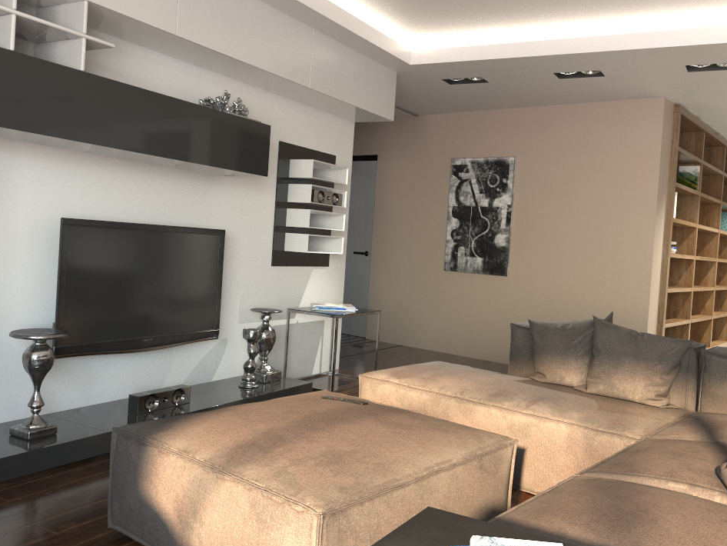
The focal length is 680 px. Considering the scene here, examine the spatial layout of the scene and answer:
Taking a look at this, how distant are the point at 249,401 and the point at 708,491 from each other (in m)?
2.84

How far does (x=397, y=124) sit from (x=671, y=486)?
19.6ft

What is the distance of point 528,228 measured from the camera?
6.37 m

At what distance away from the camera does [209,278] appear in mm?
4292

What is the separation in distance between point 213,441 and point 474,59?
3.67 meters

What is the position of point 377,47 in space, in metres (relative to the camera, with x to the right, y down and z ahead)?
(0.11, -1.63, 4.87)

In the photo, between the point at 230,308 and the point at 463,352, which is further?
the point at 463,352

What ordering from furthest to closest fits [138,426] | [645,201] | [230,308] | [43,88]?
1. [645,201]
2. [230,308]
3. [43,88]
4. [138,426]

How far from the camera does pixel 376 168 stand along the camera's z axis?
7717 mm

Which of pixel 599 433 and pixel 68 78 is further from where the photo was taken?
pixel 68 78

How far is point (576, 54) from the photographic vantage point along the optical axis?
4588 millimetres

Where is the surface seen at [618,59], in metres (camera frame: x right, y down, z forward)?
(1.80, -1.51, 4.60)

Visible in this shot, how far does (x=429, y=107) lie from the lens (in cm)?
679

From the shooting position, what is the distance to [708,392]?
123 inches

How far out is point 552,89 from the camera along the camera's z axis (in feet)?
18.4

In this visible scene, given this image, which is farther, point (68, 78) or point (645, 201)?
point (645, 201)

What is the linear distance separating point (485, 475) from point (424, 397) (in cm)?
100

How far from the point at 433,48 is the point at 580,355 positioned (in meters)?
2.95

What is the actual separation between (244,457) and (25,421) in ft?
5.26

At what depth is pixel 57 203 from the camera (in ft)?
11.7

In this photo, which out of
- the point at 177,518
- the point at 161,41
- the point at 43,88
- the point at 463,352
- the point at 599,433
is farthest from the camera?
the point at 463,352

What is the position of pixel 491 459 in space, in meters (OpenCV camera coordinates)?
(0.46, 0.67, 2.42)

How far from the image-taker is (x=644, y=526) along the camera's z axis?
160cm
